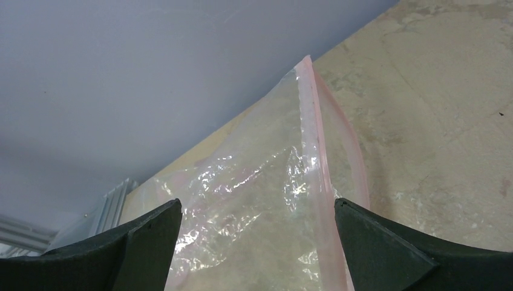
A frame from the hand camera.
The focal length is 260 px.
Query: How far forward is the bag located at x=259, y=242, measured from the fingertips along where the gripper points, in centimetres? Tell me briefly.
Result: 3.7 centimetres more.
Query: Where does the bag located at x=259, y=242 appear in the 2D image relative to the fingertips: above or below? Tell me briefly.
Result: The bag located at x=259, y=242 appears below the fingertips in the 2D image.
